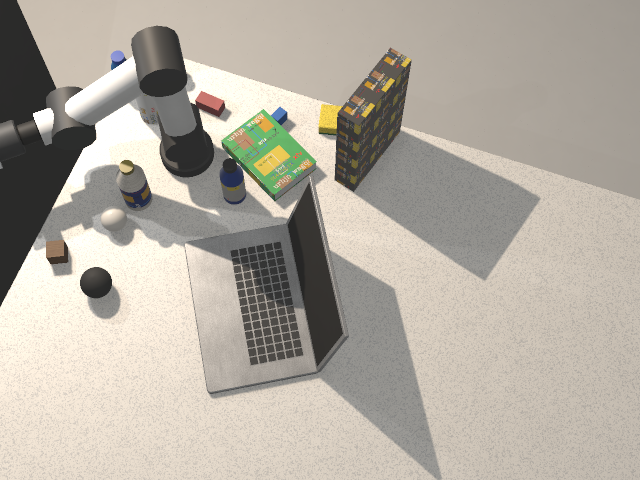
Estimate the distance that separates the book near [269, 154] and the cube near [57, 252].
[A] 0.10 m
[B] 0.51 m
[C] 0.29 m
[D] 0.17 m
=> [B] 0.51 m
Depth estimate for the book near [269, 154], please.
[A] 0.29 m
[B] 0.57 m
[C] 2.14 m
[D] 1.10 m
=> [C] 2.14 m
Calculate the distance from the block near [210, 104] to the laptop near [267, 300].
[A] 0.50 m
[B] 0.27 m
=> [A] 0.50 m
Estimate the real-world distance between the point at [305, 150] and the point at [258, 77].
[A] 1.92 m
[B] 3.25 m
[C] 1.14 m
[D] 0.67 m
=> [C] 1.14 m
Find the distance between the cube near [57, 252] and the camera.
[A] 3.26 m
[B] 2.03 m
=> [B] 2.03 m
